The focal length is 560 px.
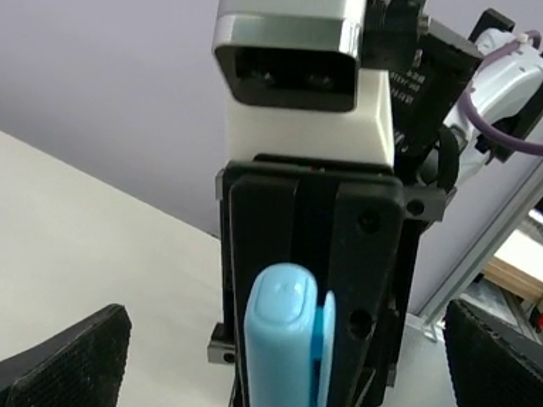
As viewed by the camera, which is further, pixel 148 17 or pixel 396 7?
pixel 148 17

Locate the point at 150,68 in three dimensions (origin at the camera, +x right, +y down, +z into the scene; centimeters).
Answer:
(-16.7, -18.6, 79.1)

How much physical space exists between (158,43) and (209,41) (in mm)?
70

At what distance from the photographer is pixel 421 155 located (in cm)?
27.1

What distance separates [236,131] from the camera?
0.193 m

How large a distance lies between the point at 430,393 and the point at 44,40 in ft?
2.368

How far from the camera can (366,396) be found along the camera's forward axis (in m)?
0.213

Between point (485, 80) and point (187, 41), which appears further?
point (187, 41)

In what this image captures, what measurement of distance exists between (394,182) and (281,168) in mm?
38

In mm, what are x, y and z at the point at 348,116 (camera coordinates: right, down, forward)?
(25, -28, 184)

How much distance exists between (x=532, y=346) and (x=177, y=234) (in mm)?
696

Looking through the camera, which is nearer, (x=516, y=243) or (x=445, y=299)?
(x=445, y=299)

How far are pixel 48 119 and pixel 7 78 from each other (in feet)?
0.252

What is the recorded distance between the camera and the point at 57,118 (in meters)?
0.833

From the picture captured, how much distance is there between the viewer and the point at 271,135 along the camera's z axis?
192mm

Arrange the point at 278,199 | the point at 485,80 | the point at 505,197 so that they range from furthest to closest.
the point at 505,197, the point at 485,80, the point at 278,199

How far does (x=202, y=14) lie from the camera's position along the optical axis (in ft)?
2.483

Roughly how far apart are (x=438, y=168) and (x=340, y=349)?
16.9 centimetres

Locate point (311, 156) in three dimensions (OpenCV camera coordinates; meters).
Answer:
(0.014, -0.016, 0.193)

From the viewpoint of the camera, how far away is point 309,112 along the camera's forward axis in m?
0.185

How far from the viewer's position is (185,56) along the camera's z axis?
0.781 meters

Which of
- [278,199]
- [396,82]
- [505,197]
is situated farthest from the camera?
[505,197]

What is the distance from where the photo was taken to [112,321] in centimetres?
13.6
